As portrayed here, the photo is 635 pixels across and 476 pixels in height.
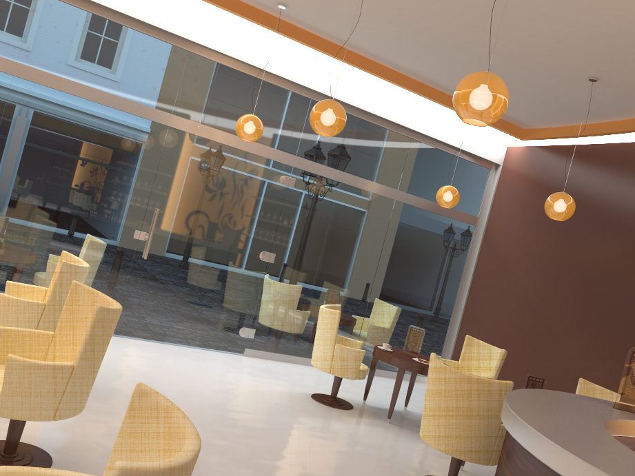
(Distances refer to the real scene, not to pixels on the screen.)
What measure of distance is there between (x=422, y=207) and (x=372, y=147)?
1.21m

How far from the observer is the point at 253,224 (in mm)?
7667

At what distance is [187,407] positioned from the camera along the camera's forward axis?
206 inches

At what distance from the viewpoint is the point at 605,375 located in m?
6.90

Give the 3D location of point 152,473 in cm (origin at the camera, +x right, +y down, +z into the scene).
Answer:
(-41, 58, 152)

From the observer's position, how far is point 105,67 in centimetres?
669

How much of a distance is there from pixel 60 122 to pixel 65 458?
402 cm

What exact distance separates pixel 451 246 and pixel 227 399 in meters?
4.63

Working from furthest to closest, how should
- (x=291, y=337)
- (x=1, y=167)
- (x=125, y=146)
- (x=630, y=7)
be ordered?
(x=291, y=337) > (x=125, y=146) > (x=1, y=167) > (x=630, y=7)

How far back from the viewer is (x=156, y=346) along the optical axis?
710 centimetres

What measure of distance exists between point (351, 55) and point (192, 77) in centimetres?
192

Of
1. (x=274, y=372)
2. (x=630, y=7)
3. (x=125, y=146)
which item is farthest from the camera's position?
(x=274, y=372)

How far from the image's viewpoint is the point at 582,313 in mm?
7413

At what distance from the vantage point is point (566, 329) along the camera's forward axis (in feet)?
24.9

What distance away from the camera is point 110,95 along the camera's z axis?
22.1 feet

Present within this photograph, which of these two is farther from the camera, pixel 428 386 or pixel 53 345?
pixel 428 386

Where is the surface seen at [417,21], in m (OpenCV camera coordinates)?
(0.98, -2.13, 6.00)

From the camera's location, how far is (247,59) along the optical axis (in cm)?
730

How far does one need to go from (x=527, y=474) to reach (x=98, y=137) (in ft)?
18.5

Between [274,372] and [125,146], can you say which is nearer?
[125,146]

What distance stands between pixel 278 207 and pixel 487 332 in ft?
11.6

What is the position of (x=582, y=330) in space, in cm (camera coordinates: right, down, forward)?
(320, 113, 736)

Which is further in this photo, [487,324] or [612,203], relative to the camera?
[487,324]
